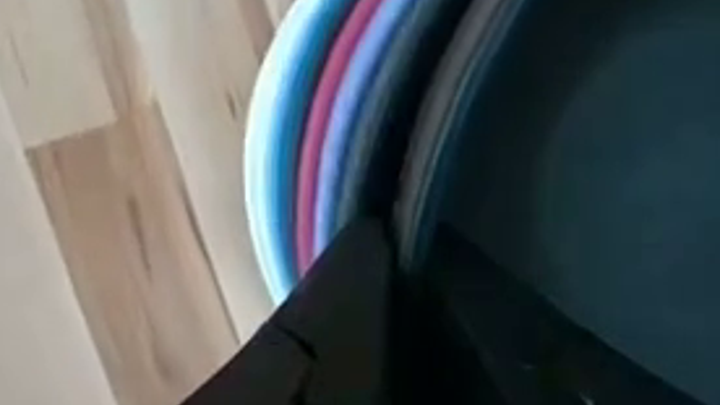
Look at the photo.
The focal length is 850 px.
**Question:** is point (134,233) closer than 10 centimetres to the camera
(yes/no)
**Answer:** No

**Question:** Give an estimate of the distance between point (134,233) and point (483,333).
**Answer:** 21.4 centimetres

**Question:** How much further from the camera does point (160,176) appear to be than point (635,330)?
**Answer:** 12.7 centimetres

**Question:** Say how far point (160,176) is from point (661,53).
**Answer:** 17.9 centimetres

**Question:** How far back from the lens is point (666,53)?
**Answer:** 13.5 centimetres

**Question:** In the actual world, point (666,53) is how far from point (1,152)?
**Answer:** 19.9 centimetres

